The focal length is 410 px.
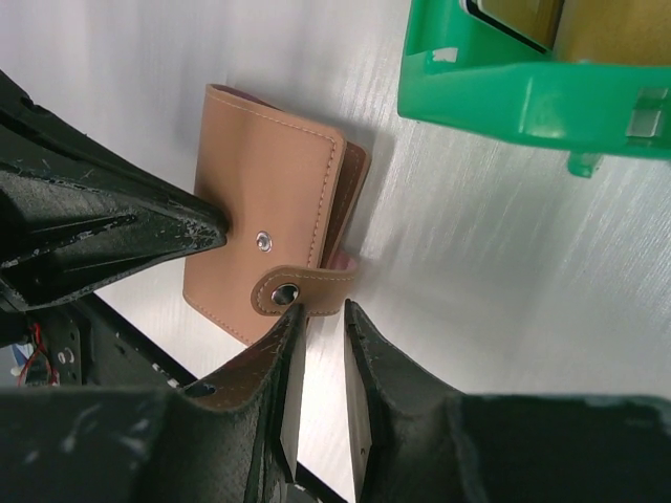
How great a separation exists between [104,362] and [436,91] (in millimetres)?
330

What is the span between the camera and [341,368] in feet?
0.61

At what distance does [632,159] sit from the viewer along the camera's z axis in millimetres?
110

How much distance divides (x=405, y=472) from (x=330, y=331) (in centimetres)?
12.9

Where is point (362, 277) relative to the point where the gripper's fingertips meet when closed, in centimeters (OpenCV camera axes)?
(1.5, -1.1, 1.9)

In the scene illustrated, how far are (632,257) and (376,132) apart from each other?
89 millimetres

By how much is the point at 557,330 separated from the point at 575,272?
0.066 feet

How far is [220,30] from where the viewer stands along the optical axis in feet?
0.58

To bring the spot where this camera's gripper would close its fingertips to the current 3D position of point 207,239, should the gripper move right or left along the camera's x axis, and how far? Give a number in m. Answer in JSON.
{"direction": "left", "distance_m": 0.050}

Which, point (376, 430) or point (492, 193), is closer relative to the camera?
point (376, 430)

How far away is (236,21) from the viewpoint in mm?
172

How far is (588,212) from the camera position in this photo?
0.12 metres

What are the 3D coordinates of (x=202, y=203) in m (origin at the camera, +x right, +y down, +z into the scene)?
(-0.055, -0.021, 0.170)

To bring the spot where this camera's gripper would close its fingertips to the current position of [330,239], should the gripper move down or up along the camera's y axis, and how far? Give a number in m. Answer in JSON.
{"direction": "up", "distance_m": 0.026}

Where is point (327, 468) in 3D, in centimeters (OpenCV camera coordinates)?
(-0.4, 10.8, 20.6)

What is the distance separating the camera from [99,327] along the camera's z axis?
1.009ft

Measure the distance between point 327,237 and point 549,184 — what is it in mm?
80

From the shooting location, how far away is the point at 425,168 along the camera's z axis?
14.2 cm

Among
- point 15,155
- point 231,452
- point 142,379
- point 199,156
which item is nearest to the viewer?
point 231,452

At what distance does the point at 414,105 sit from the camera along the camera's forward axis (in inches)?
3.73

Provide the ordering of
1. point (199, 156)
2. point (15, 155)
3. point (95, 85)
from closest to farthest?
1. point (15, 155)
2. point (199, 156)
3. point (95, 85)

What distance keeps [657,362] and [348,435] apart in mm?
127

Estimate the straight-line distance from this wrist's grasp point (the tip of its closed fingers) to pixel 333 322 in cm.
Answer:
3.4

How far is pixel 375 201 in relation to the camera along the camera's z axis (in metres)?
0.16

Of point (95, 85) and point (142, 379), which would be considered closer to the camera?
point (95, 85)

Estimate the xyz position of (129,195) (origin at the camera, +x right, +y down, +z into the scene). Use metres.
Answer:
(-0.075, -0.022, 0.149)

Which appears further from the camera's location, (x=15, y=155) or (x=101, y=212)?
(x=101, y=212)
